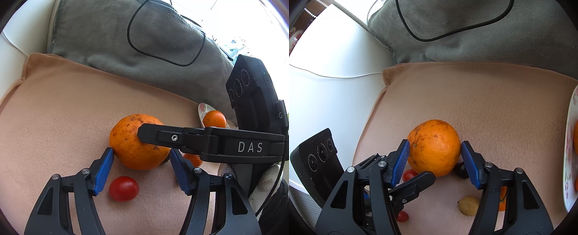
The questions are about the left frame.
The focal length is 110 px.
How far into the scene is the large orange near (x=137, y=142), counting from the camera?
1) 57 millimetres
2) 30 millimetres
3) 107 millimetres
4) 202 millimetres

3

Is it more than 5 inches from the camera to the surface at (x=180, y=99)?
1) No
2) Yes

2

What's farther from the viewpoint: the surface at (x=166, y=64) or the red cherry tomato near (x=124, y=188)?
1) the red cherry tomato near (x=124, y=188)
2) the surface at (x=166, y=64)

2

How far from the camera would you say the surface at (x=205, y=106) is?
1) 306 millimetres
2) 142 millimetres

1

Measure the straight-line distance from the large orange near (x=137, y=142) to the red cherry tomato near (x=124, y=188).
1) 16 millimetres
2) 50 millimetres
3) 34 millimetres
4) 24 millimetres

2

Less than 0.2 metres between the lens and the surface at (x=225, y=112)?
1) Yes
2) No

2

